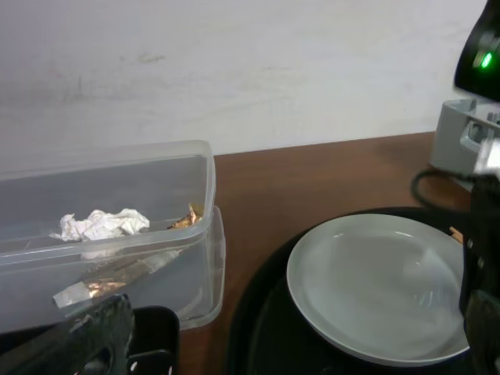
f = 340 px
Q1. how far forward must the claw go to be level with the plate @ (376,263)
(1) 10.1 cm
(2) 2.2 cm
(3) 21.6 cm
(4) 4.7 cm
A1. (3)

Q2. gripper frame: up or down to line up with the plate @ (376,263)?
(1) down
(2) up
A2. (1)

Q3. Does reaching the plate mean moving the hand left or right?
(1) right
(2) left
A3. (1)

